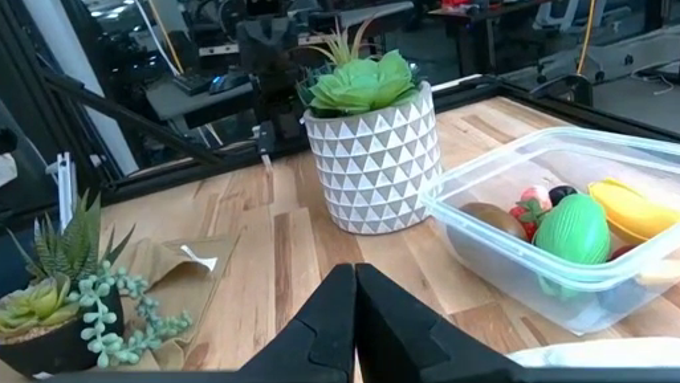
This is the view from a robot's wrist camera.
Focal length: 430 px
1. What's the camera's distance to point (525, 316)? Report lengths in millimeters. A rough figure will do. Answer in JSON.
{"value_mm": 301}
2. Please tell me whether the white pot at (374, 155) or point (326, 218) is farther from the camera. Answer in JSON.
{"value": "point (326, 218)"}
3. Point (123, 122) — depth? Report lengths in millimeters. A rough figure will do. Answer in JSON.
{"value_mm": 677}
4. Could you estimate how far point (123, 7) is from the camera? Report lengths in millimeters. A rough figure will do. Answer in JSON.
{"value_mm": 3186}
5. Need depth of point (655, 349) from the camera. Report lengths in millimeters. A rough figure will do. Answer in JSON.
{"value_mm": 227}
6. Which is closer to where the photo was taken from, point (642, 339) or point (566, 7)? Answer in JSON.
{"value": "point (642, 339)"}
